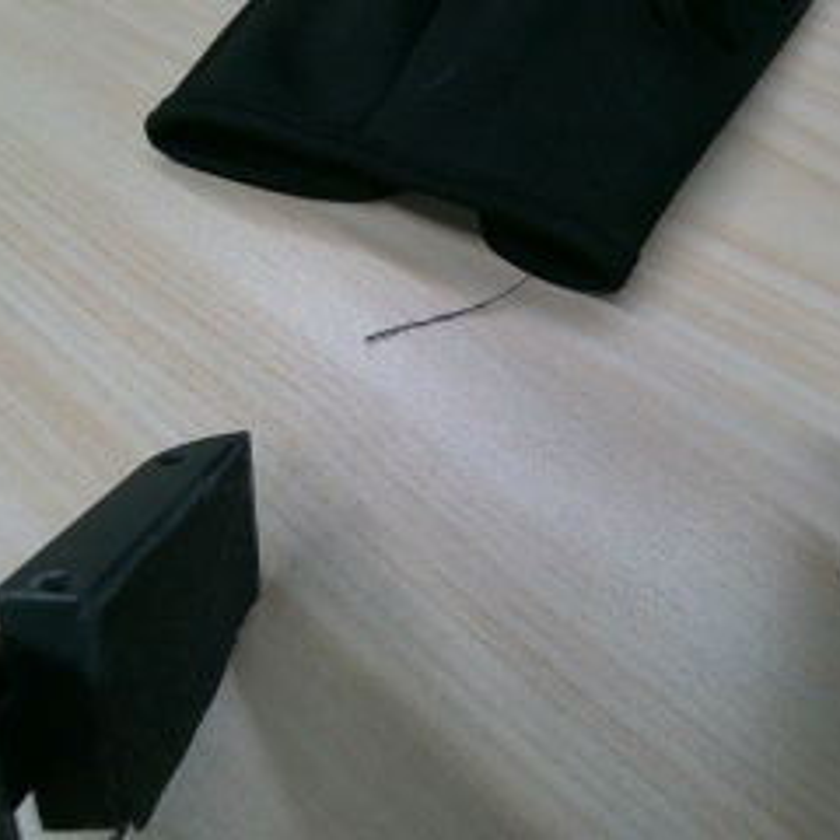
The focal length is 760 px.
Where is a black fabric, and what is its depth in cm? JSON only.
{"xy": [530, 110], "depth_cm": 13.0}
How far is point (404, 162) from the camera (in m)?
0.126
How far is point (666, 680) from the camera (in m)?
0.097
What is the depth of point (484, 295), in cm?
12.7
